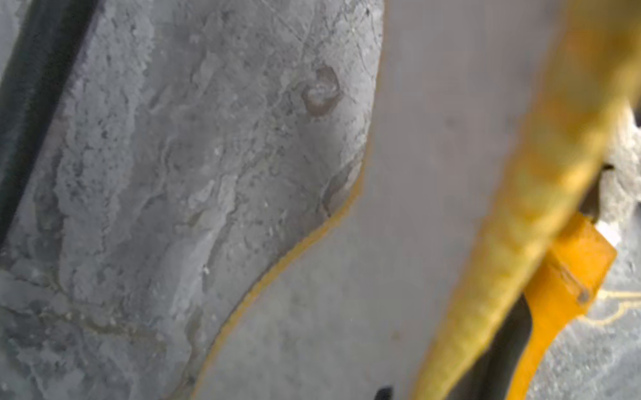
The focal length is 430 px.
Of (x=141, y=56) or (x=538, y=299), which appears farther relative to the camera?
(x=141, y=56)

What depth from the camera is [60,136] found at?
0.517ft

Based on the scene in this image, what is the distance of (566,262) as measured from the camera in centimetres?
10.4

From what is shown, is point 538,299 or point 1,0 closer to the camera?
point 538,299

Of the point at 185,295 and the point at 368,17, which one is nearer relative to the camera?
the point at 368,17

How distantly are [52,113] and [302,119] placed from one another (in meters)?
0.069

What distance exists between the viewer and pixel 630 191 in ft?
0.328

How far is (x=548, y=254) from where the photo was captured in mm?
107

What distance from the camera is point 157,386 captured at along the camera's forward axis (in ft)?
0.554

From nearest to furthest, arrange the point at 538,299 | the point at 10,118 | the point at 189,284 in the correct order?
the point at 538,299 < the point at 10,118 < the point at 189,284

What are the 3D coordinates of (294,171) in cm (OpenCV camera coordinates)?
(-0.7, -0.9, 14.0)

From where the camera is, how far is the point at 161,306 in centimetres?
16.2

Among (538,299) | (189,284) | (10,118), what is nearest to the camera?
(538,299)

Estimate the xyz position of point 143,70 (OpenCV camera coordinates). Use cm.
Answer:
(-5.2, -3.8, 14.5)

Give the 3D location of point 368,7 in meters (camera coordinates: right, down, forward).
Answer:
(0.015, -0.053, 0.123)

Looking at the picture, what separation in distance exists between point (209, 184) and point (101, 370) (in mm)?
75

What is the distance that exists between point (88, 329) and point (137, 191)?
0.164ft

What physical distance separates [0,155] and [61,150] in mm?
19

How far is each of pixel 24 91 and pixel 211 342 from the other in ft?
0.287

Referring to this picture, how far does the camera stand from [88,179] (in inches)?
6.22

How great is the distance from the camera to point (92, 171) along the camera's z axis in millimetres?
157

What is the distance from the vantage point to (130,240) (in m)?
0.159
